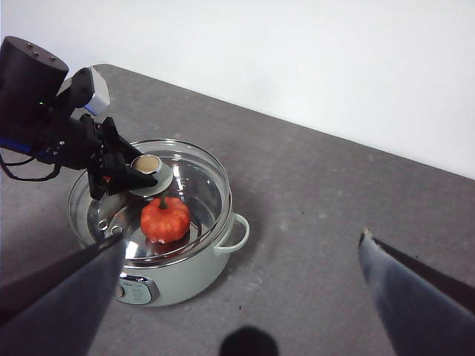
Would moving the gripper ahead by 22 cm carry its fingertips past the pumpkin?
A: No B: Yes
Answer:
A
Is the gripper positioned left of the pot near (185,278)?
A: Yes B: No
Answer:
B
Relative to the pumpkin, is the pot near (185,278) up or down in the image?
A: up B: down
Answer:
B
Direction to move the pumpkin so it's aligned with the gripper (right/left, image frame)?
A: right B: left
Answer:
A
